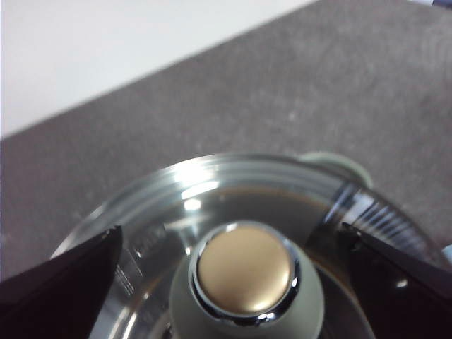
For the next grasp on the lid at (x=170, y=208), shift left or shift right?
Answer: left
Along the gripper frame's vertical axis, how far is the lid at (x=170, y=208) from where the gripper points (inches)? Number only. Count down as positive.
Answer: 1.3
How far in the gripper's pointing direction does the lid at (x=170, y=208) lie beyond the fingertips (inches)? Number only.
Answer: 3.5
